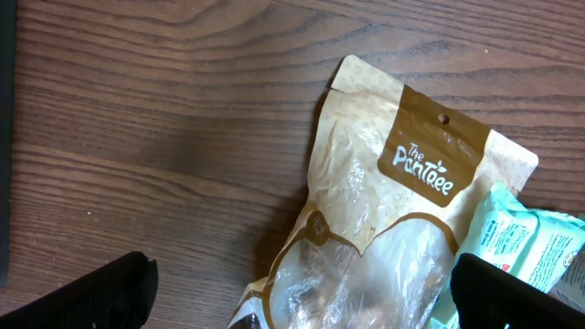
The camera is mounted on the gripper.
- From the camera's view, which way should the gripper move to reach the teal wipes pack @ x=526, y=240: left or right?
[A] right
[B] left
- [A]
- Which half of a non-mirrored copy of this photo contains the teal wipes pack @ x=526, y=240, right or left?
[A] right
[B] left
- [A]
